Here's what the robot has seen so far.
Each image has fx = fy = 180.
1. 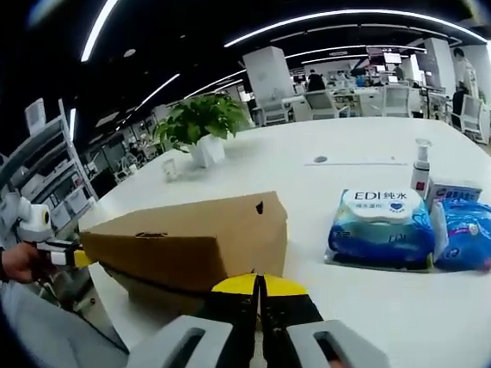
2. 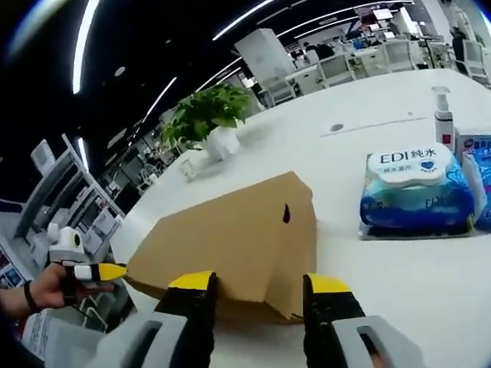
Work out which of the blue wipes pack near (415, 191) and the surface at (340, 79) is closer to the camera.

blue wipes pack near (415, 191)

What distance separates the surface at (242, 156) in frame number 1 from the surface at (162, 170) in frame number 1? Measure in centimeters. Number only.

59.4

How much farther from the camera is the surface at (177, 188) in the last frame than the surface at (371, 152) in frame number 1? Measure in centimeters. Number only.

41.3

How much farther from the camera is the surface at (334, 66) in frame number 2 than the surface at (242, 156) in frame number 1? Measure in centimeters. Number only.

114.3

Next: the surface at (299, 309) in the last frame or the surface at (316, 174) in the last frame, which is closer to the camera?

surface at (299, 309) in the last frame

